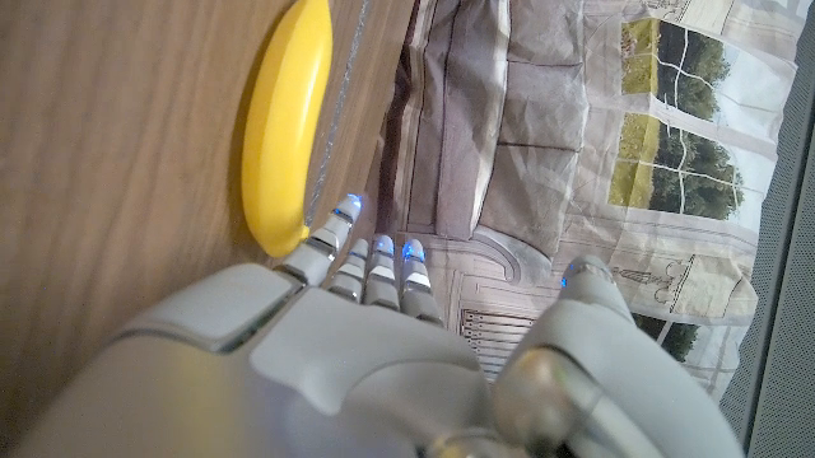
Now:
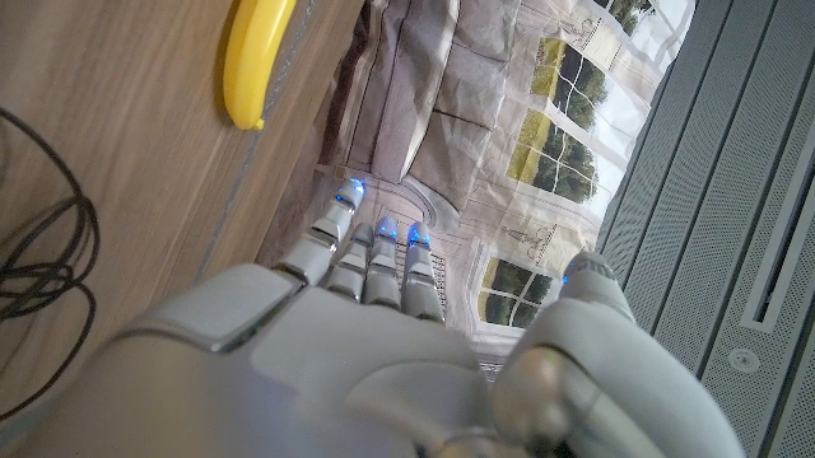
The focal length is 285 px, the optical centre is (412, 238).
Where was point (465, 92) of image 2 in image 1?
[535, 113]
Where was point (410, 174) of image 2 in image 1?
[481, 224]
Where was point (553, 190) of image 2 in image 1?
[681, 210]
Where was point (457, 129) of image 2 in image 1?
[532, 158]
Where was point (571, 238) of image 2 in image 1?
[719, 269]
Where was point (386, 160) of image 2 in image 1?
[451, 215]
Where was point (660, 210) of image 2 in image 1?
[811, 191]
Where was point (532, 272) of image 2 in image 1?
[666, 321]
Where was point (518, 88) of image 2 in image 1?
[605, 92]
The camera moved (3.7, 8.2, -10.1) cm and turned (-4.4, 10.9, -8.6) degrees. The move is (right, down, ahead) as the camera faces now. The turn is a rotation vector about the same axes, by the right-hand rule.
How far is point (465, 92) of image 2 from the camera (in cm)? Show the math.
Match in image 1: (535, 113)
Lens distortion: small, but non-square pixels can throw off triangulation
Depth by eye ≈ 64.3 cm
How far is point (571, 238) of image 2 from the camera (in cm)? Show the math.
Match in image 1: (719, 269)
Lens distortion: small
Corrected for the turn = (719, 269) rotated by (4.4, -10.9, 8.6) degrees = (614, 278)
Shift in x = 614 − 571 = 43 px
Pixels from centre = 614 − 412 = 202 px
Depth = (focal length × move right − pixels from centre × move ahead) / shift = (285 × 3.7 − 202 × (-10.1)) / 43 = (1054.5 − (-2040.2)) / 43 = 3094.7 / 43 = 72.0 cm
